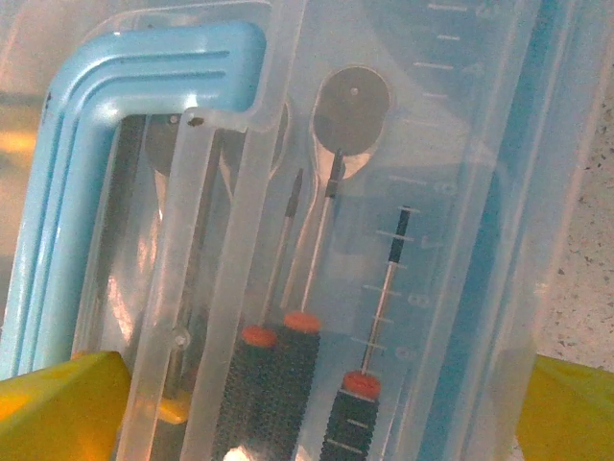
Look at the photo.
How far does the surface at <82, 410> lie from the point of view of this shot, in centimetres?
Depth: 7.7 centimetres.
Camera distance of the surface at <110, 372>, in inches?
3.4 inches or so.
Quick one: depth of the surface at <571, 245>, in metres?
Roughly 0.168 metres from the viewpoint.
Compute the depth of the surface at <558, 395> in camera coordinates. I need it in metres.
The depth is 0.074 metres.
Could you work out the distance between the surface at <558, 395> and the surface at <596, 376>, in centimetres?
Roughly 0.9 centimetres in a straight line.
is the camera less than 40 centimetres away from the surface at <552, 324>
yes
